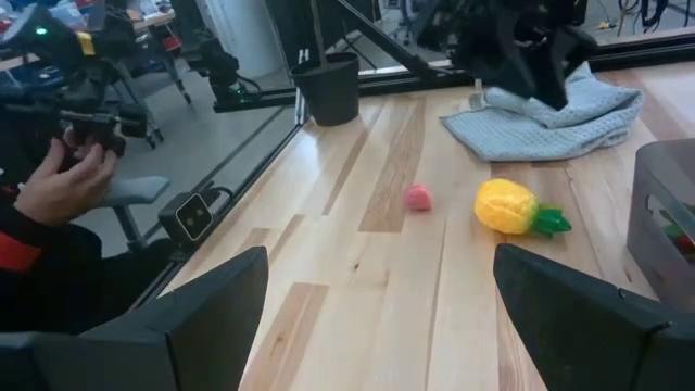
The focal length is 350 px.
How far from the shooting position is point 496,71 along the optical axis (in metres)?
0.298

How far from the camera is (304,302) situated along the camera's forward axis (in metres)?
0.312

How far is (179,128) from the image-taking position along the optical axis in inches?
141.15

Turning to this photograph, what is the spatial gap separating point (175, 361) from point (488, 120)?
1.687ft

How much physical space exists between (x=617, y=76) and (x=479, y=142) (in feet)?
0.960

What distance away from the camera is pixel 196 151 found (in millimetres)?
3021

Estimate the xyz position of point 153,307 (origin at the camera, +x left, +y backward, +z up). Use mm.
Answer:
(37, -67, -21)

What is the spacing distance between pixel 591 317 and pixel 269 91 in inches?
32.35

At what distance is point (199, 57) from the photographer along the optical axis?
75.1 cm

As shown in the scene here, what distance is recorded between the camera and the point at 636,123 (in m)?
0.428

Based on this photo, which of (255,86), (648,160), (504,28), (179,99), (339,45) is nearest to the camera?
(648,160)

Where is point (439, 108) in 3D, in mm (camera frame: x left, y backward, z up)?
(-151, -588, 150)

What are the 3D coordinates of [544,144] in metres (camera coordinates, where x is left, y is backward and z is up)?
(-0.229, -0.411, 0.062)

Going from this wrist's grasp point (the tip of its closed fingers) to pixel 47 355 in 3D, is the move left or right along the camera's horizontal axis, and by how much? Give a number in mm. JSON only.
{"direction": "left", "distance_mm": 43}

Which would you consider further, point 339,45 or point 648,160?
point 339,45

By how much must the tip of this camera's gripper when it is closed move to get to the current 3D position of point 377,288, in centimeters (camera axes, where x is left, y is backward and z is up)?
(-1.4, -19.8, -6.0)

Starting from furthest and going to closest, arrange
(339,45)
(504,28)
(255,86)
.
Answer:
(255,86) > (339,45) > (504,28)

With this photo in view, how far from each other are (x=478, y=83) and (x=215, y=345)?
640 millimetres

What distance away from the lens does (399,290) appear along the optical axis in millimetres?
300

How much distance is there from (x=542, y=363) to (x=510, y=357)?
175 millimetres

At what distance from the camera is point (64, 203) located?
0.412 m

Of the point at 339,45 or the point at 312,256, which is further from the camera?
the point at 339,45

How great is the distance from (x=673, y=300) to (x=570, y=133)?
0.753ft

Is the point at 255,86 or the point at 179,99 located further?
the point at 179,99

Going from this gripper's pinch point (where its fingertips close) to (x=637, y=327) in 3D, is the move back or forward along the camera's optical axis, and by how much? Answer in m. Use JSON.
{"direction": "back", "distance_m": 0.049}

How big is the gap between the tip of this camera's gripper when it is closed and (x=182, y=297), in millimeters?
58

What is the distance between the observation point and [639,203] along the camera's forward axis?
25.4 centimetres
